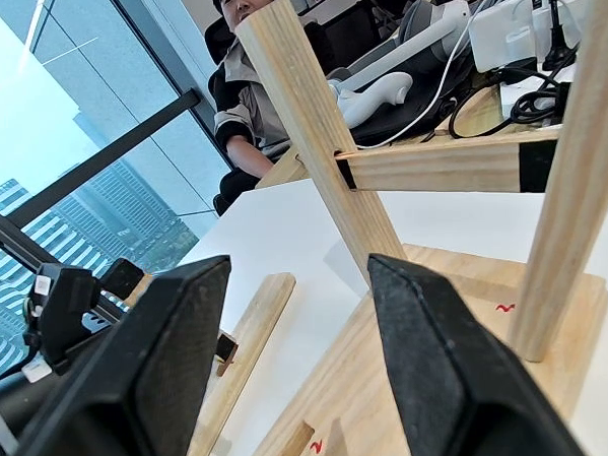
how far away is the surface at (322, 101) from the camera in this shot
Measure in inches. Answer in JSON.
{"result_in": 8.1}
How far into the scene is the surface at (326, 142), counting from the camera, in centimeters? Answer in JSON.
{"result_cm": 20.7}
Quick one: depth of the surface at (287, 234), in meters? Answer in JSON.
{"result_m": 0.451}
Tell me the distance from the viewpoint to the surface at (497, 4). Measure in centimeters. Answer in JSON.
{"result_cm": 44.9}
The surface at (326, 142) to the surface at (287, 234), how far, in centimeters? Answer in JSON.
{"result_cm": 25.6}
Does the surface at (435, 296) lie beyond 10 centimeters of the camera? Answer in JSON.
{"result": false}
